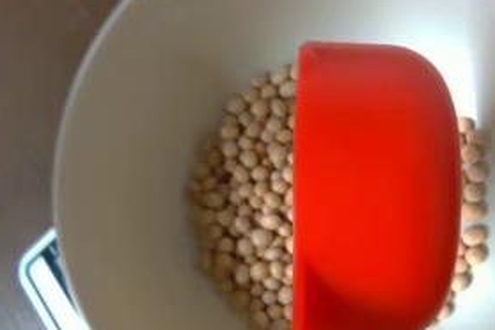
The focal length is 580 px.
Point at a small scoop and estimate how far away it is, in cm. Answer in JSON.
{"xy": [377, 169], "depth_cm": 9.1}
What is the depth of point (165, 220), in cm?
21.5
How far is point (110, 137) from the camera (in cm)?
19.1
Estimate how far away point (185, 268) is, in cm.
21.8
